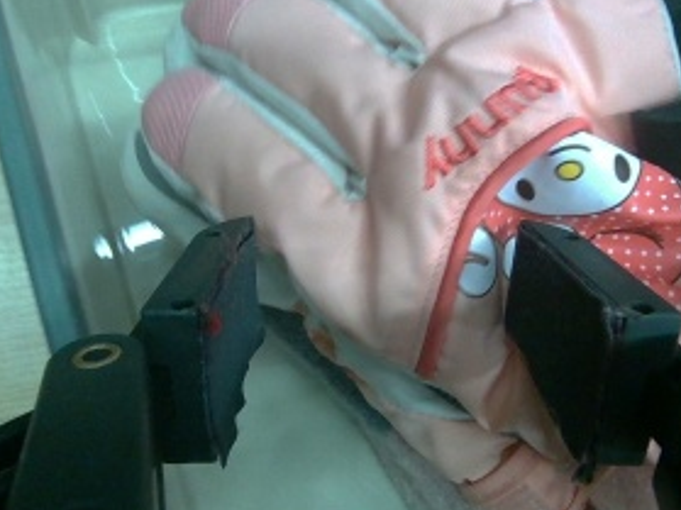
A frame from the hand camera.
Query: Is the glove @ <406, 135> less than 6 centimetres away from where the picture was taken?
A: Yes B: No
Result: B
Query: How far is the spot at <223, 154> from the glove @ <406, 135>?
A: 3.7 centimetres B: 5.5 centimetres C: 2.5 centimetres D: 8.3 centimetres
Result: A
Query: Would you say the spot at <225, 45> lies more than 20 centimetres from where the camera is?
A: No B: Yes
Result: A
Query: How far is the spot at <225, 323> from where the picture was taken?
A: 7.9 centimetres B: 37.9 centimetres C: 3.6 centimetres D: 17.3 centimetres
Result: A
